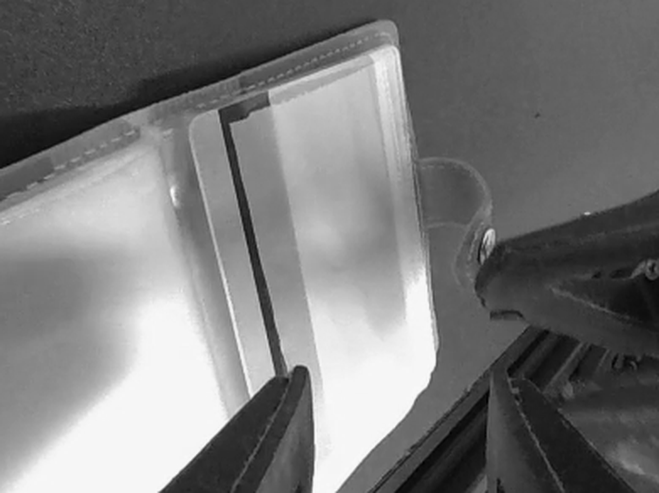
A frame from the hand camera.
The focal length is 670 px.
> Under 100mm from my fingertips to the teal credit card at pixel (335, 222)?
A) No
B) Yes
B) Yes
